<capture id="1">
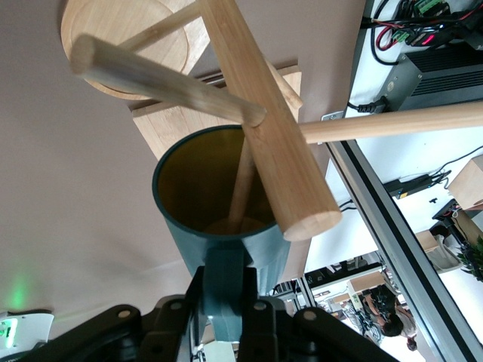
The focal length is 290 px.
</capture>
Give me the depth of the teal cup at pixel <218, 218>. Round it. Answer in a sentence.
The teal cup at pixel <218, 218> sits about 23 centimeters away.

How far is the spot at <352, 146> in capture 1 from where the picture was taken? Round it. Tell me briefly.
Close to 49 centimeters.

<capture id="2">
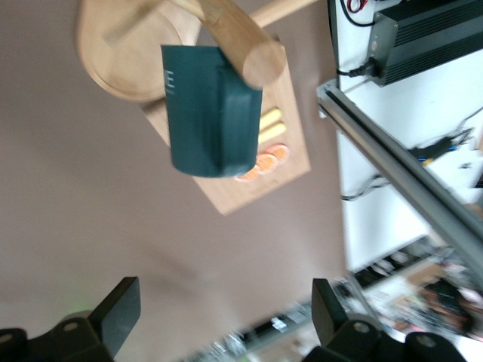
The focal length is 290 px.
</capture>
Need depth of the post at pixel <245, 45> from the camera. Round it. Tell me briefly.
14 centimeters from the camera.

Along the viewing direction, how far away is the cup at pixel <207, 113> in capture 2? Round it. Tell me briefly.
Estimated at 19 centimeters.

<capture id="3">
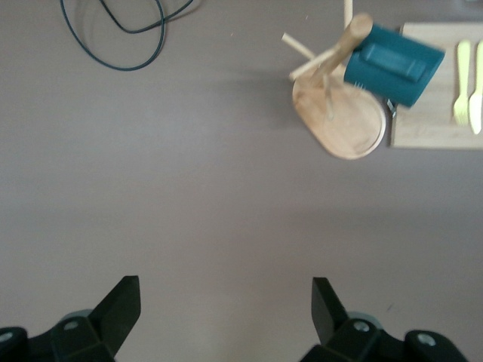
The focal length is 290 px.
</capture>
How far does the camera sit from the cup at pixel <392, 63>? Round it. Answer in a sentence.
It's about 34 centimeters away.

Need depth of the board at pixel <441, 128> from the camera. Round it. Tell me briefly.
59 centimeters from the camera.

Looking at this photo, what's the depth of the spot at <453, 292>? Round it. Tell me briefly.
Estimated at 64 centimeters.

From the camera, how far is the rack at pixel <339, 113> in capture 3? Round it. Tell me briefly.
Roughly 60 centimeters.

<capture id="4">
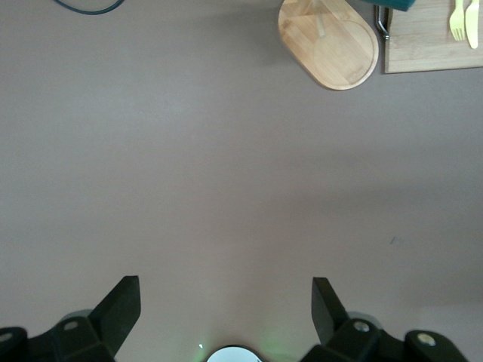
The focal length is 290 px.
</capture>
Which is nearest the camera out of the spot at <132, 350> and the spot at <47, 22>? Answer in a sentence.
It's the spot at <47, 22>.

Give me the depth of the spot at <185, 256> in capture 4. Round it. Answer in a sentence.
It's about 67 centimeters away.

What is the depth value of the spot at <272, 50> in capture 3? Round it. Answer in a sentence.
The depth is 60 centimeters.

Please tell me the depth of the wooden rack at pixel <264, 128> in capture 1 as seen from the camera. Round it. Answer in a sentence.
I'd say 12 centimeters.

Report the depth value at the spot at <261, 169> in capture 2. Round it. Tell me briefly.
Close to 63 centimeters.

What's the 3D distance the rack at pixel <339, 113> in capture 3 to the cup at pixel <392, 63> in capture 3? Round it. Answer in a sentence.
It comes to 26 centimeters.

